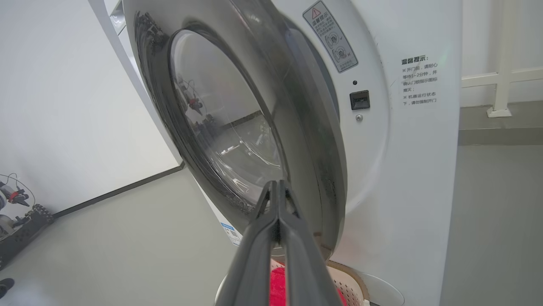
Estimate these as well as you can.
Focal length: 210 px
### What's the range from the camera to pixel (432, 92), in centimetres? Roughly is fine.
I'd say 20 centimetres.

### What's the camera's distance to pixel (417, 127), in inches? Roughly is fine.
About 9 inches from the camera.

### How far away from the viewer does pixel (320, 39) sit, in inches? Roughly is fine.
Pixel (320, 39) sits about 10 inches away.

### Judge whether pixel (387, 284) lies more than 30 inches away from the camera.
no

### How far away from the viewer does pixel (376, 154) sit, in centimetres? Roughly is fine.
Somewhere near 27 centimetres.

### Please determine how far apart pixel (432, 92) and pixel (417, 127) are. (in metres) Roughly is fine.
Looks like 0.04 metres.

